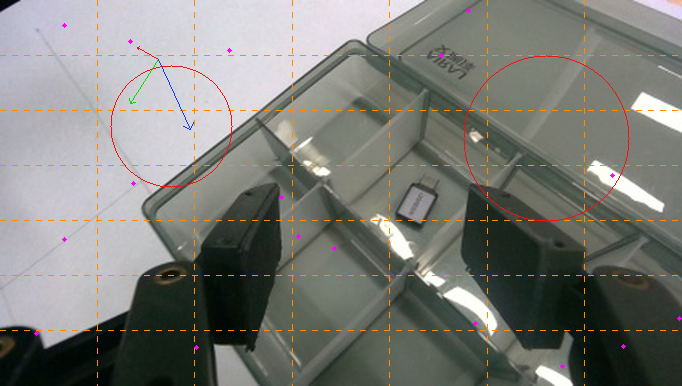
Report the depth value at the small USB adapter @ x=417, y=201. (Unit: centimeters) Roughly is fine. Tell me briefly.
From where the picture was taken, the small USB adapter @ x=417, y=201 is about 17 cm away.

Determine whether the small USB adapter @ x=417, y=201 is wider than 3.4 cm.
no

